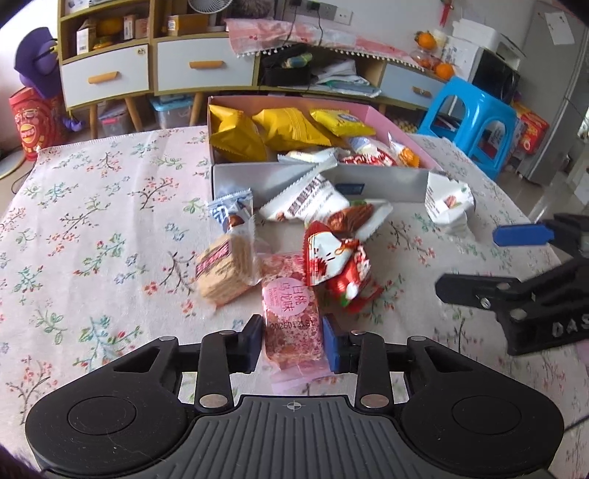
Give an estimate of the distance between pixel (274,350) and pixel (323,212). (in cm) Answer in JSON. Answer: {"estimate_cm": 10.5}
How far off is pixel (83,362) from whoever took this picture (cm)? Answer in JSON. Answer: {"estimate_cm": 13.1}
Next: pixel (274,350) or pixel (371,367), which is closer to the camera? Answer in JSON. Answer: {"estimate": "pixel (371,367)"}
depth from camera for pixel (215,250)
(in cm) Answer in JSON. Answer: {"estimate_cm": 17.1}
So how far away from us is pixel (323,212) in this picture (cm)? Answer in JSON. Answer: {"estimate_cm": 19.5}
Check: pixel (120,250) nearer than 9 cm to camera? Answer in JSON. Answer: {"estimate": false}
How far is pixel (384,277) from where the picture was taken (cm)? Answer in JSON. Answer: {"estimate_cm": 21.2}
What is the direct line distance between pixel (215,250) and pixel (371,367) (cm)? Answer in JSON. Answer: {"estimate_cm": 12.6}
